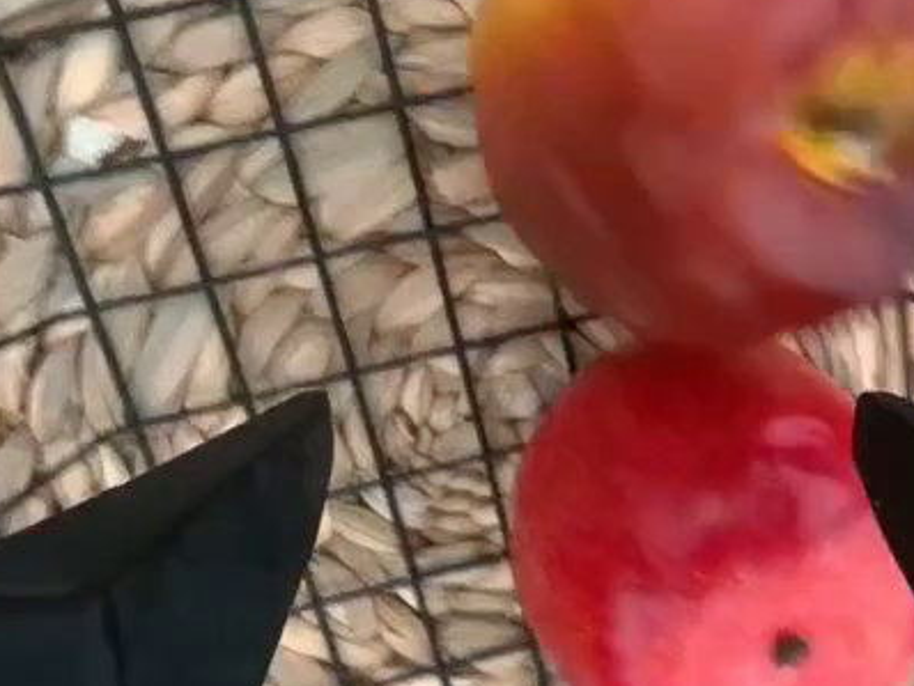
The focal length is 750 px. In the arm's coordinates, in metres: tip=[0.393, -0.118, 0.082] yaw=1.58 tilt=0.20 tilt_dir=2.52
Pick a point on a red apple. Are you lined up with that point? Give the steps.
Red apple: pixel (710, 581)
Spot straight below the gripper: (539, 308)
Offset right in the image: about 0.019 m
Offset up in the image: about -0.030 m
Image right, in the arm's axes = (cos(yaw), sin(yaw)) = (cos(1.58), sin(1.58)) = (-0.009, 1.000)
Image up, in the arm's axes = (-sin(yaw), cos(yaw)) = (-1.000, -0.009)
Move = offset right * image right + offset up * image up = 0.019 * (-0.009, 1.000) + (-0.030) * (-1.000, -0.009) = (0.030, 0.019) m
New position = tip + move = (0.393, -0.118) + (0.030, 0.019) = (0.423, -0.099) m
Distance to move = sqrt(0.030^2 + 0.019^2) = 0.036 m
Lined up (within 0.02 m)? 0.036 >= 0.02, so no
